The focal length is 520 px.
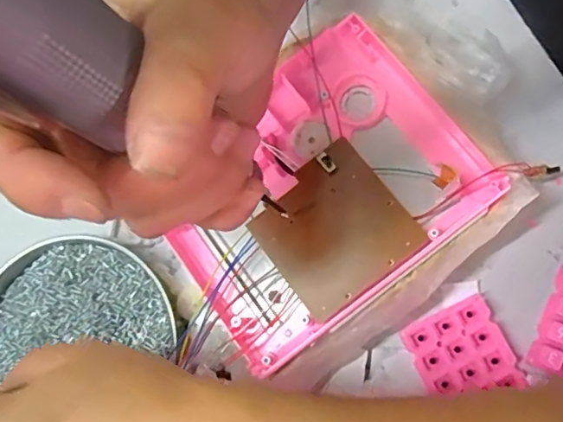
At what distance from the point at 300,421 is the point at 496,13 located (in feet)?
0.894

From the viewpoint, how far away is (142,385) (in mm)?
198

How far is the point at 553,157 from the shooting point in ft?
0.968

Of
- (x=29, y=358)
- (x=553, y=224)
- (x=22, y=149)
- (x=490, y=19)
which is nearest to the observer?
(x=22, y=149)

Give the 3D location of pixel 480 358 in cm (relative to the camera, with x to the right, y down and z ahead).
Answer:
(11.0, 8.1, 27.2)

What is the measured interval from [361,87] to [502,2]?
11.3 centimetres

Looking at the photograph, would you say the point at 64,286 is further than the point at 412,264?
Yes

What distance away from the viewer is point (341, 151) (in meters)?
0.282

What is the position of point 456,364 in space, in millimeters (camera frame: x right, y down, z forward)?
(97, 85, 274)

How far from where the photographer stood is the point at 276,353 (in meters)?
0.272

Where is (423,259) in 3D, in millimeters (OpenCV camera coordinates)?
(74, 25, 260)

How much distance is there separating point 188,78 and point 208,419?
0.123 meters

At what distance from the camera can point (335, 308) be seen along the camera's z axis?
0.873 feet

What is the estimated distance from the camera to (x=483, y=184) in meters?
0.262

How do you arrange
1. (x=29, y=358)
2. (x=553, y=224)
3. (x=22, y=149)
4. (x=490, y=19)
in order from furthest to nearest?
1. (x=490, y=19)
2. (x=553, y=224)
3. (x=29, y=358)
4. (x=22, y=149)

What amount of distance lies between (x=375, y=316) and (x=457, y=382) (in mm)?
61

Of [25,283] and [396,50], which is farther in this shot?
[25,283]

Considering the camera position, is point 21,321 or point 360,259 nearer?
point 360,259

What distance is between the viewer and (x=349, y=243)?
273mm

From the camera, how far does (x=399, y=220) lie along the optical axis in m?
0.268

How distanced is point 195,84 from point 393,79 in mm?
180

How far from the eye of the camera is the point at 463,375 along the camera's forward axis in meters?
0.272
